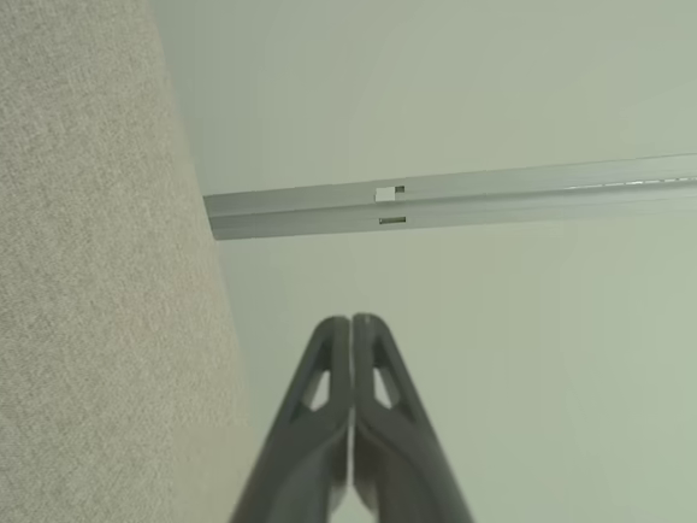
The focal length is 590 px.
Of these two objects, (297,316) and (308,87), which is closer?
(308,87)

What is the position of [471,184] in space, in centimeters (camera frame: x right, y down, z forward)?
(14.4, -8.9, 68.8)

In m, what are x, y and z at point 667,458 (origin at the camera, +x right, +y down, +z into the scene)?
(0.457, 0.280, 0.825)

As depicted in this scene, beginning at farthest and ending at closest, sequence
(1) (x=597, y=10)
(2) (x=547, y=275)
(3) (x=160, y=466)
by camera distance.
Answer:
(2) (x=547, y=275) > (1) (x=597, y=10) > (3) (x=160, y=466)

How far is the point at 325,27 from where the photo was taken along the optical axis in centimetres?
64.0

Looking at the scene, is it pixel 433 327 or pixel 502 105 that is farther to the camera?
pixel 433 327

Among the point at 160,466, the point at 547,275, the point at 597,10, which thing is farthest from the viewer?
the point at 547,275

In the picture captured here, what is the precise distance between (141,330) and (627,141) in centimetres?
55.5

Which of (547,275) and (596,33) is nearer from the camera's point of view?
(596,33)

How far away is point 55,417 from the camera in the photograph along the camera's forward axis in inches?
8.58

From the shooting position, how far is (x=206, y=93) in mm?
686

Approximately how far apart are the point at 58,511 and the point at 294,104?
0.55 metres

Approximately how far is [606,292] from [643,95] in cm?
23.3

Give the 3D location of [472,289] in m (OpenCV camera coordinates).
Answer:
(0.160, 0.035, 0.751)

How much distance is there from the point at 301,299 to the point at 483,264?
24.5 centimetres

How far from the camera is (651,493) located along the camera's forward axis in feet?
2.81

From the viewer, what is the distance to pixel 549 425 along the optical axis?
829mm

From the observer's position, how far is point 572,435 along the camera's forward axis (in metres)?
0.83

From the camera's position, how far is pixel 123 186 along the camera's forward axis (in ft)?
0.95

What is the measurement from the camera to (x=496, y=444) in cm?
86.1

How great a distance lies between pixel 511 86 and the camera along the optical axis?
63.4 cm

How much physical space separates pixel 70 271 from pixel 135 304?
0.186 ft
